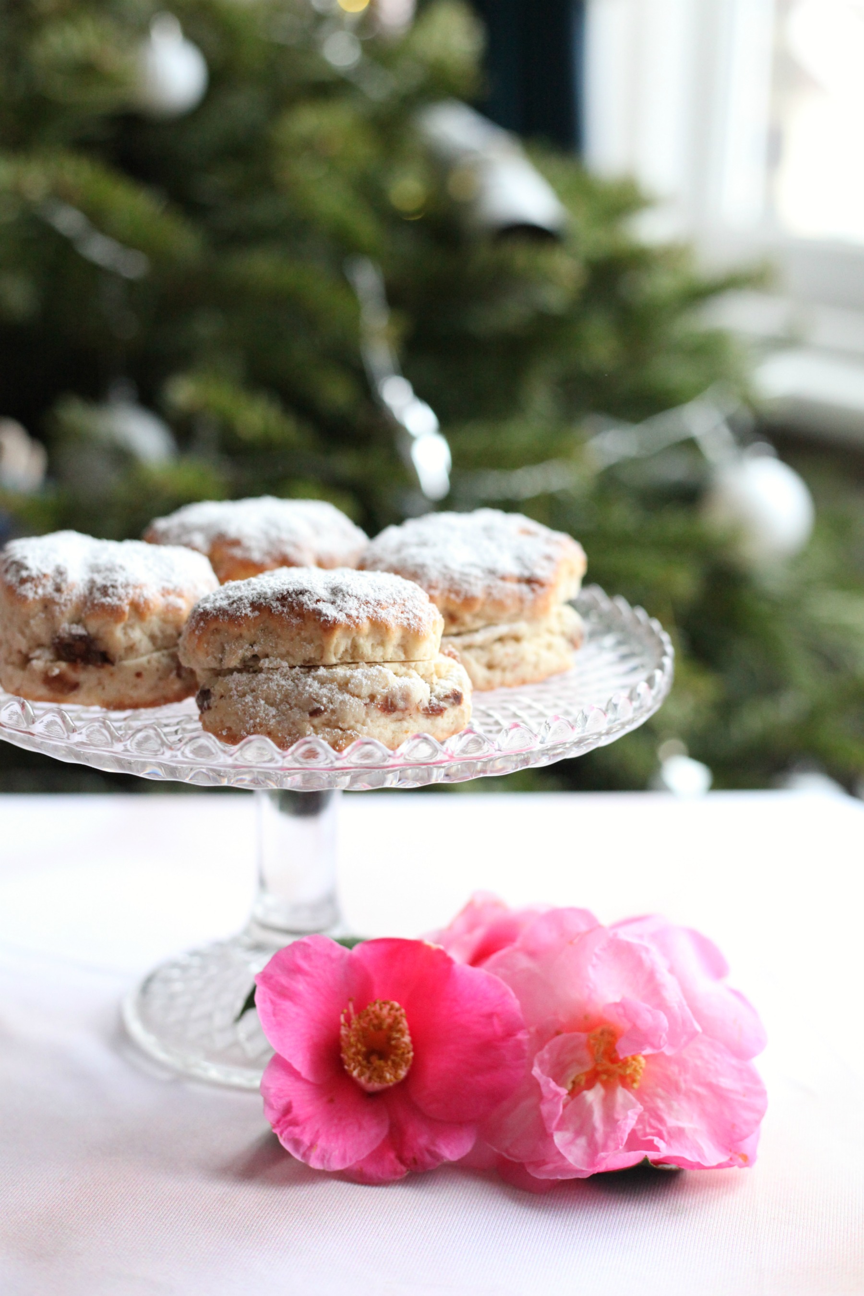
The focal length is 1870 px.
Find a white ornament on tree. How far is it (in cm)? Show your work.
Pixel: (761, 507)
Opposite edges: (727, 462), (794, 554)
Apparent size = √((794 - 727)² + (554 - 462)²) = 114 px
True size ≈ 5.4 cm
Distance from the camera = focal length · true size / apparent size = 1870 · 5.4 / 114 = 88.6 cm
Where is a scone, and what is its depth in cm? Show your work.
Pixel: (323, 658)
Opposite edges: (180, 645), (465, 674)
Apparent size = √((465 - 180)² + (674 - 645)²) = 286 px
True size ≈ 6.8 cm
Distance from the camera = focal length · true size / apparent size = 1870 · 6.8 / 286 = 44.5 cm
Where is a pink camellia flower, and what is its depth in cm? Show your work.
Pixel: (622, 1052)
Opposite edges: (485, 897), (705, 1167)
Apparent size = √((705 - 485)² + (1167 - 897)²) = 348 px
True size ≈ 8.0 cm
Distance from the camera = focal length · true size / apparent size = 1870 · 8.0 / 348 = 43.0 cm
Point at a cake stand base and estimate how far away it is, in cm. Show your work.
Pixel: (228, 968)
Opposite edges: (174, 1069), (334, 792)
Apparent size = √((334 - 174)² + (1069 - 792)²) = 320 px
True size ≈ 8.9 cm
Distance from the camera = focal length · true size / apparent size = 1870 · 8.9 / 320 = 52.0 cm
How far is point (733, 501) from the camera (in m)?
0.88
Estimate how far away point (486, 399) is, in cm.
89.8
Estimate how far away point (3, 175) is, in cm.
70.7
